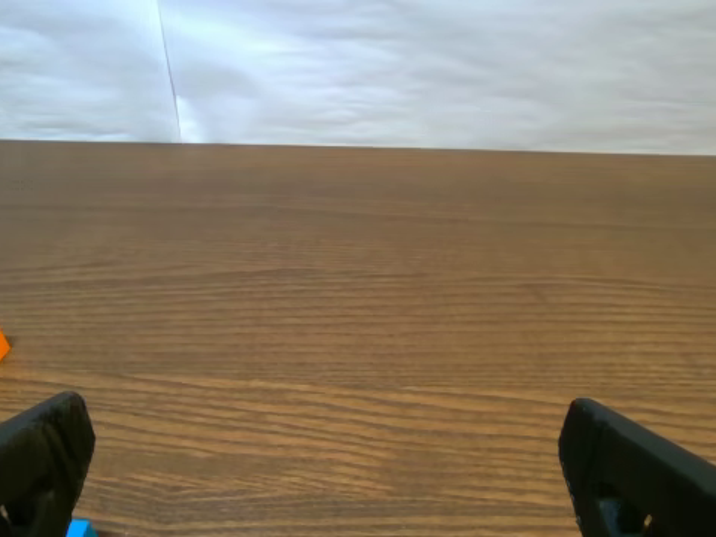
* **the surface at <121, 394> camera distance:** 295 mm
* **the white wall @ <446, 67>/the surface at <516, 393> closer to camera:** The surface at <516, 393>
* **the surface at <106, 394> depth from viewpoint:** 294 mm
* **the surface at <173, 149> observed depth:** 602 mm
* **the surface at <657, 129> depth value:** 612 mm
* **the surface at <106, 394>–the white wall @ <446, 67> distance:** 485 mm
